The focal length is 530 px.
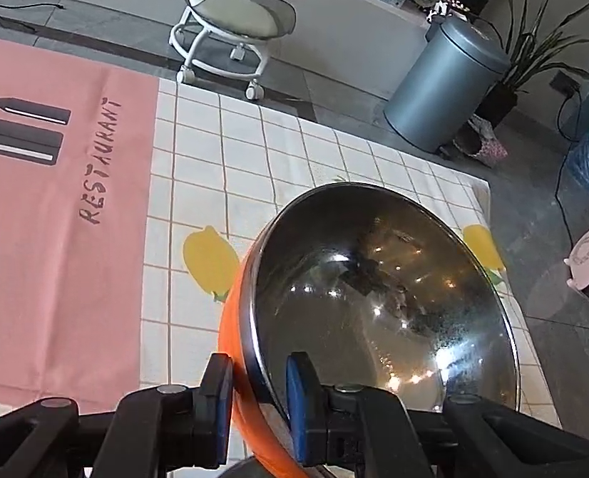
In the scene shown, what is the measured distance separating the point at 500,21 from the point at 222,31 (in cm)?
115.3

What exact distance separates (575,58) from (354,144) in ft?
5.99

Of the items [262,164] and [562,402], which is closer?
[262,164]

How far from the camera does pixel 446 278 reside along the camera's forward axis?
21.3 centimetres

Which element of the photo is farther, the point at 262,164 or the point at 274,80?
the point at 274,80

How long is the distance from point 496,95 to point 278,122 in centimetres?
148.3

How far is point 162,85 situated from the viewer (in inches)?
20.89

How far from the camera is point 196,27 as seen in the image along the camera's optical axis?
136.9 centimetres

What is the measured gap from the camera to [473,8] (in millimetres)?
1756

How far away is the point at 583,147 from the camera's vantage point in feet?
7.16

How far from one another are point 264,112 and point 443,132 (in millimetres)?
1136

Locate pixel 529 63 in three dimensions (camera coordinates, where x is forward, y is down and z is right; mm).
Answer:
(1726, -632, 858)

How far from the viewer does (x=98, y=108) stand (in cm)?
45.9

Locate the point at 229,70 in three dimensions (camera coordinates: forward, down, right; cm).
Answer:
(137.5, -45.2, -17.0)

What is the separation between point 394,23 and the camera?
4.978ft

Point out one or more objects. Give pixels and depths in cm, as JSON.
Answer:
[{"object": "grey bin", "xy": [444, 85], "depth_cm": 147.5}, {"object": "white stool", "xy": [239, 22], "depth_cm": 119.7}, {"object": "orange bowl", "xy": [378, 307], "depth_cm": 21.5}]

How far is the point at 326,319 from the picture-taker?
8.09 inches

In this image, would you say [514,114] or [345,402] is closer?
[345,402]
